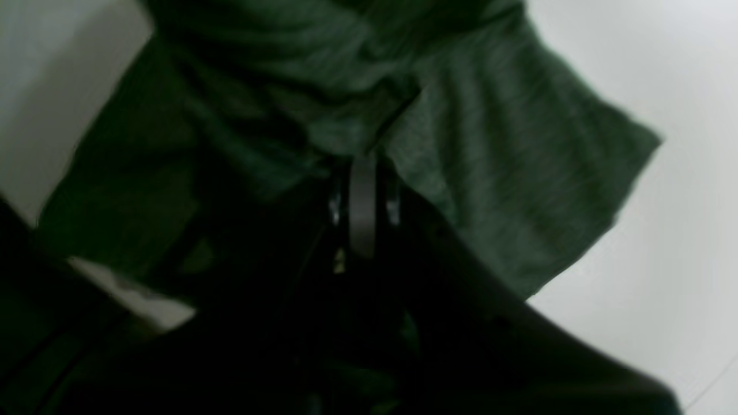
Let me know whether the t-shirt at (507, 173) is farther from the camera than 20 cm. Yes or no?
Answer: no
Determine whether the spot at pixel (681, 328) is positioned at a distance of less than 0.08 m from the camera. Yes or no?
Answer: no
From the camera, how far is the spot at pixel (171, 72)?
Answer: Looking through the camera, the spot at pixel (171, 72) is about 12.9 cm away.
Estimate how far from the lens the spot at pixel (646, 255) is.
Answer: The depth of the spot at pixel (646, 255) is 16.2 cm.
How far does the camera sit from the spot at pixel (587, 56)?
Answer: Relative to the camera, the spot at pixel (587, 56) sits at a depth of 14.1 cm.
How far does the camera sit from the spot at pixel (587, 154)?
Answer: The spot at pixel (587, 154) has a depth from the camera of 14.1 cm.
